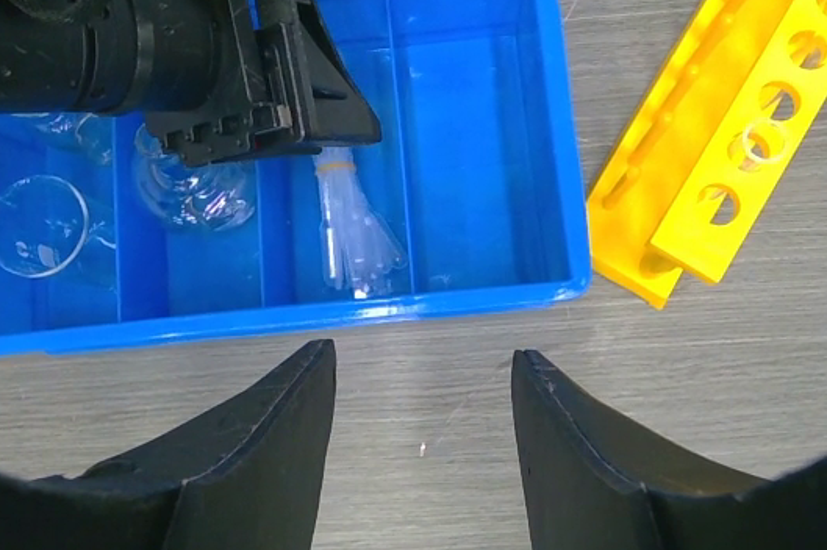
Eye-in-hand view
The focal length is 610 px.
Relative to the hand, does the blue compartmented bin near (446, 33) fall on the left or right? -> Right
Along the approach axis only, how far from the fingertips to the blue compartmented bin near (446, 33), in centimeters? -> 29.8 cm
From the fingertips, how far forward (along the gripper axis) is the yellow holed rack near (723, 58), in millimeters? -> 276 mm
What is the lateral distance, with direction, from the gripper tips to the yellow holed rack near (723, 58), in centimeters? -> 18.4 cm right
